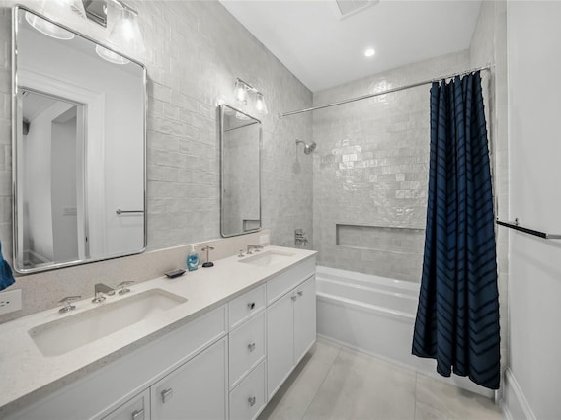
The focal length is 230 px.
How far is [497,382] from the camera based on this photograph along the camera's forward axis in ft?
4.42

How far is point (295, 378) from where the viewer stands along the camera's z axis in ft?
5.58

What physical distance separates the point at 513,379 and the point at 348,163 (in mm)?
2259

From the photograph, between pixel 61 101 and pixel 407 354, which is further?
pixel 407 354

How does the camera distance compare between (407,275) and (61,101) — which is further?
(407,275)

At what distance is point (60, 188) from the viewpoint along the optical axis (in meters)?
1.03

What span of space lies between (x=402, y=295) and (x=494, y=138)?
4.70 feet

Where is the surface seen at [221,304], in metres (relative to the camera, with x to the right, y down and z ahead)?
(-0.26, 0.42, 1.04)

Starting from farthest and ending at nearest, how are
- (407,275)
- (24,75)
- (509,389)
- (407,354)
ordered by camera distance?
(407,275) > (407,354) > (509,389) > (24,75)

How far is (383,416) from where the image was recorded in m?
1.37

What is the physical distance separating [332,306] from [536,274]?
1.42 m

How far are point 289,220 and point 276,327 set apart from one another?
133 cm

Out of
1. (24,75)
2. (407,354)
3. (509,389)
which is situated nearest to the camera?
(24,75)

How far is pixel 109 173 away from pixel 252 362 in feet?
4.02

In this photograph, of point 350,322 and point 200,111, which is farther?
point 350,322

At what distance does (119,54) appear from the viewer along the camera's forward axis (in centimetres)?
120

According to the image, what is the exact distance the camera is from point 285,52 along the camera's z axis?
2310 mm

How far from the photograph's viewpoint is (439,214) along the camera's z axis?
1524 millimetres

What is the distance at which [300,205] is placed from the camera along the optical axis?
2.82 metres

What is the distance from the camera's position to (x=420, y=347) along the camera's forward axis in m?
1.59

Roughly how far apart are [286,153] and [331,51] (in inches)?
42.6

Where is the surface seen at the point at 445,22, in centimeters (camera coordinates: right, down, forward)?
(139, -157, 187)

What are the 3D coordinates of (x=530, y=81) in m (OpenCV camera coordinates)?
(1.22, -0.63, 1.07)
